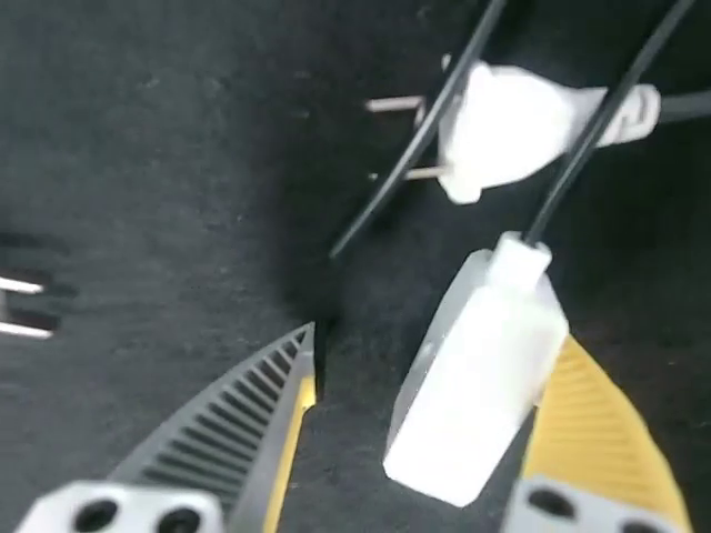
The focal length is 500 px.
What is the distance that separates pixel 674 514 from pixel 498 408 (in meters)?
0.03

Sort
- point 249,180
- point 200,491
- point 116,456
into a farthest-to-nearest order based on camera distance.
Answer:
point 116,456 → point 249,180 → point 200,491

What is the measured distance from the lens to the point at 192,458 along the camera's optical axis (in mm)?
82

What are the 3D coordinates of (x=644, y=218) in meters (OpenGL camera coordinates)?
(0.064, 0.009, -0.108)

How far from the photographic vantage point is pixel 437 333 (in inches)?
4.07

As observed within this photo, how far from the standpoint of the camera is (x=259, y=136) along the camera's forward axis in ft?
0.31

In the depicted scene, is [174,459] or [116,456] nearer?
[174,459]

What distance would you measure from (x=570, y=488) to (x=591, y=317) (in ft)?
0.21

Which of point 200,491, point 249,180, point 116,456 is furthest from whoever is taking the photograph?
point 116,456

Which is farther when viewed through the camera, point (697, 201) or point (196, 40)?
point (697, 201)

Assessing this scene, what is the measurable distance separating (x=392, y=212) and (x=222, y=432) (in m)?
0.05

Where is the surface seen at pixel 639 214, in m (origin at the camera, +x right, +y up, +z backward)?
(0.062, 0.010, -0.107)

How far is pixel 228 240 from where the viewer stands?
107mm

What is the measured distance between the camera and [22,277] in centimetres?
10.4

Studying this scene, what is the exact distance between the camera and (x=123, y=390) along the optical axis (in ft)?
0.42

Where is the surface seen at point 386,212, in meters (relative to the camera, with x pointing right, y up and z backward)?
(0.009, 0.010, -0.105)

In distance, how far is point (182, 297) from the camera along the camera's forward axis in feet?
0.38

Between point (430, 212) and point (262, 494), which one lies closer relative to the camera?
point (262, 494)

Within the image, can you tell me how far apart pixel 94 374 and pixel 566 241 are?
4.55 inches

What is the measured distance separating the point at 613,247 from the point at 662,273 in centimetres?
1.5

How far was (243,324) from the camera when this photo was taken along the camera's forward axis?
0.12 metres

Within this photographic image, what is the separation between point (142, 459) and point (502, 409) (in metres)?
0.07

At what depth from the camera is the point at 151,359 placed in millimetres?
124
